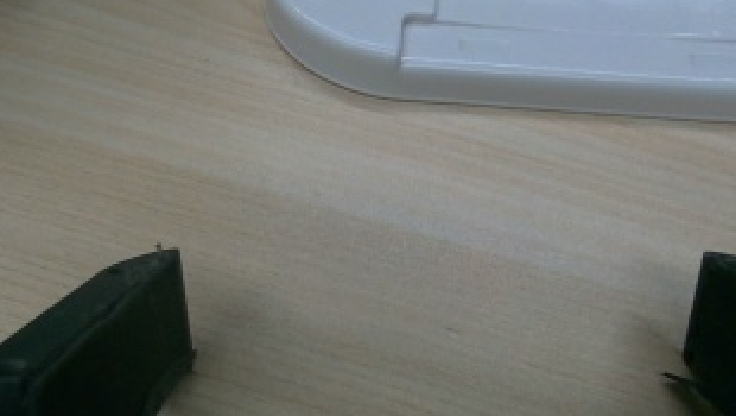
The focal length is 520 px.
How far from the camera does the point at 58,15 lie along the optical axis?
14.6 cm

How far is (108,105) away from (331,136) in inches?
2.20

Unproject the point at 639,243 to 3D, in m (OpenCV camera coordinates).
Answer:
(0.057, 0.007, 0.104)

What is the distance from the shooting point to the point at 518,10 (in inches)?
5.17

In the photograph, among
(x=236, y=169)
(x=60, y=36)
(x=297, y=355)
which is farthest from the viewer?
(x=60, y=36)

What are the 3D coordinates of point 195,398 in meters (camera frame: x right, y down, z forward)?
(-0.031, 0.034, 0.093)

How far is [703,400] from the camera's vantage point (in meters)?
0.088

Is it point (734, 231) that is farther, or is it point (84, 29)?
point (84, 29)

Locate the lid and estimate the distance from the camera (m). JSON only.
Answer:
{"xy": [601, 32], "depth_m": 0.127}

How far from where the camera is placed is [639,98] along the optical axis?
0.116 m

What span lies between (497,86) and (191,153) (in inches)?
2.83

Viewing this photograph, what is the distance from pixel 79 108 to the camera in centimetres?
12.9

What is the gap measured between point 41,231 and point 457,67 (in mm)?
97

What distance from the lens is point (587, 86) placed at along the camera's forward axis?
4.57 inches

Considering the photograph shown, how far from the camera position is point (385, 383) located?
93 millimetres

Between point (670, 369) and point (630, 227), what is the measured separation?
0.030 meters

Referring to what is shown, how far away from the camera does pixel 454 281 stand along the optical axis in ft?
0.335

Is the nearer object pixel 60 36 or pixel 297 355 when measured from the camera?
pixel 297 355
